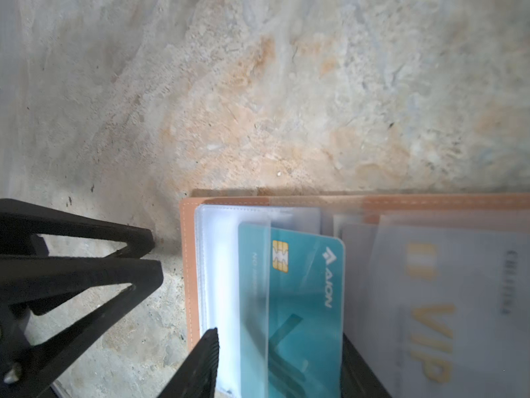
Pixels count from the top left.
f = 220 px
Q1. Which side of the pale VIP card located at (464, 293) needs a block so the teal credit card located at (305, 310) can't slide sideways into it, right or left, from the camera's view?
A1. left

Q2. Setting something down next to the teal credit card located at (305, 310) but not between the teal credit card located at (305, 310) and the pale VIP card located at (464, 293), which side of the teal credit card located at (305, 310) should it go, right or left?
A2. left

